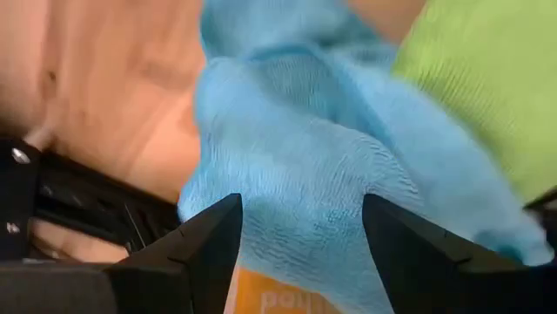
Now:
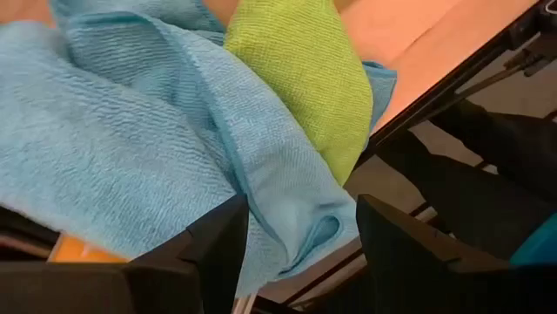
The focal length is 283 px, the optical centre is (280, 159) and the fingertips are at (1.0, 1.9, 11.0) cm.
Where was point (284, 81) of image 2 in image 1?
[477, 111]
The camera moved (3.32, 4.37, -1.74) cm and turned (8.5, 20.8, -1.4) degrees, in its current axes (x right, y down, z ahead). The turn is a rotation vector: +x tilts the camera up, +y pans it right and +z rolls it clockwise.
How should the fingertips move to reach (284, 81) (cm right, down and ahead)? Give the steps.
Same point in image 1: (477, 111)
Lens distortion: small
With the camera's turn undone = (477, 111) rotated by (-8.5, -20.8, 1.4) degrees = (350, 161)
Disparity in y = 161 - 81 = 80 px
Pixels from centre = 161 - 159 = 2 px
Depth = (focal length * move down - pixels from centre * move ahead) / disparity = (283 * 4.37 - 2 * (-1.74)) / 80 = (1236.71 - (-3.48)) / 80 = 1240.19 / 80 = 15.5 cm
Right of the camera = (x - centre x) * depth / focal length = (284 - 280) * 15.5 / 283 = 0.2 cm
Down from the camera = (y - centre y) * depth / focal length = (81 - 159) * 15.5 / 283 = -4.3 cm
Offset = (right, down, depth) - fingertips = (0.2, -4.3, 15.5) - (1.0, 1.9, 11.0) = (-0.8, -6.2, 4.5) cm
Between the fingers? no
